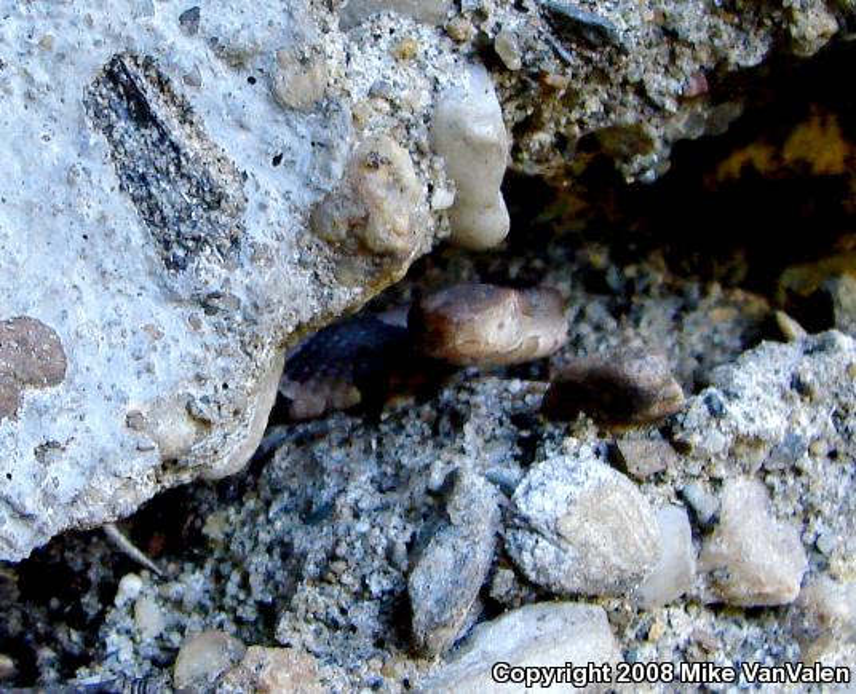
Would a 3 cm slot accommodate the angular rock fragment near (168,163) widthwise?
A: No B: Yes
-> B
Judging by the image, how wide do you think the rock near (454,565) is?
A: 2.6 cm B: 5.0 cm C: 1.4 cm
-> C
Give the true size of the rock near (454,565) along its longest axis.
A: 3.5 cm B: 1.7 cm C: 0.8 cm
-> A
